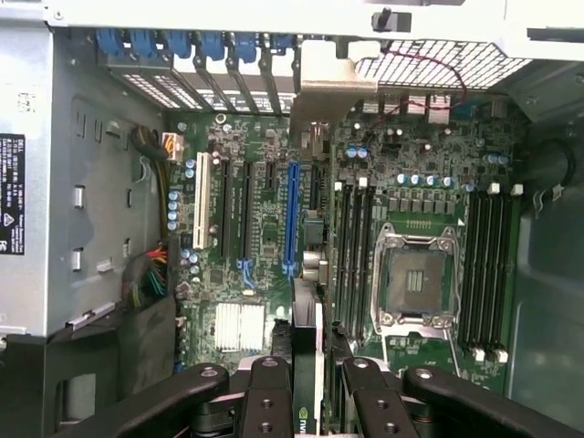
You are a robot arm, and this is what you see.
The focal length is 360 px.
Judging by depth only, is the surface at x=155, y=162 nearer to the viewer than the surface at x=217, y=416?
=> No
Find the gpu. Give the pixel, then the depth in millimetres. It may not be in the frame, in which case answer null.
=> x=307, y=328, 129 millimeters
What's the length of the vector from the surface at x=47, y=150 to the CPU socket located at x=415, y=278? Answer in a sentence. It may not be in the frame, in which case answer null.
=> The distance of the surface at x=47, y=150 from the CPU socket located at x=415, y=278 is about 294 millimeters.
